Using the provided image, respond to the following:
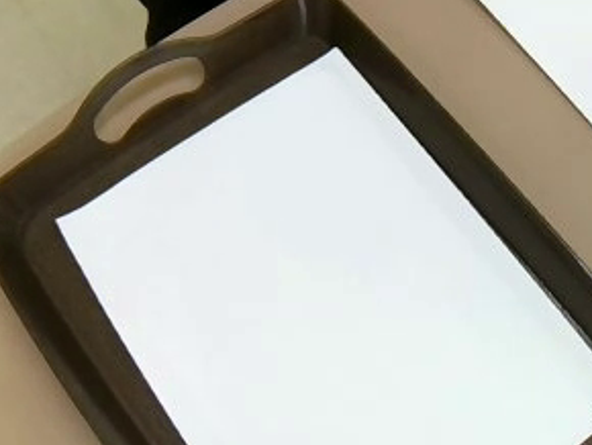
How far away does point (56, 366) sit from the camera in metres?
0.41

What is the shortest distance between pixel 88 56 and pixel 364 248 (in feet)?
3.84

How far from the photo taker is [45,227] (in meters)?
0.46

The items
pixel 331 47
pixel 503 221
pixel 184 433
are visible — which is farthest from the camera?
pixel 331 47

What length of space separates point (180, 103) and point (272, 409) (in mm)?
212

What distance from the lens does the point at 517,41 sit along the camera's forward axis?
513mm

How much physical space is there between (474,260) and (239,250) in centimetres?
14.7

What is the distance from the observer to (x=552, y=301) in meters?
0.44

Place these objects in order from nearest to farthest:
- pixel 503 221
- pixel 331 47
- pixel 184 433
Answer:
1. pixel 184 433
2. pixel 503 221
3. pixel 331 47

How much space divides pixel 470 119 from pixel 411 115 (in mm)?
44

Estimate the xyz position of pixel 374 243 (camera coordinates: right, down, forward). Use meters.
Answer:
(0.048, 0.013, 0.455)

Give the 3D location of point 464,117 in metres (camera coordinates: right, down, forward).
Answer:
(0.113, -0.073, 0.490)

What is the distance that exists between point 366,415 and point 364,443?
1.7 centimetres

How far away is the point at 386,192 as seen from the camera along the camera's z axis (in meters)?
0.47

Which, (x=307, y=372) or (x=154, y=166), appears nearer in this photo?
(x=307, y=372)

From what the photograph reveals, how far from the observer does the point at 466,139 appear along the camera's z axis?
455 millimetres

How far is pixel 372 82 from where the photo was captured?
1.609 ft

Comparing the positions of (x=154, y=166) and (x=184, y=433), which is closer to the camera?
(x=184, y=433)

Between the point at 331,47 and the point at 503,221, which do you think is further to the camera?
the point at 331,47

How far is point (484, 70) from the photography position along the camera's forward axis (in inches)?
19.82

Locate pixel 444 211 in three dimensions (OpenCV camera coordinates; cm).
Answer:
(9.4, -0.8, 46.2)

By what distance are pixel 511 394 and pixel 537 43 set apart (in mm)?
259

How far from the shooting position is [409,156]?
47.6 centimetres
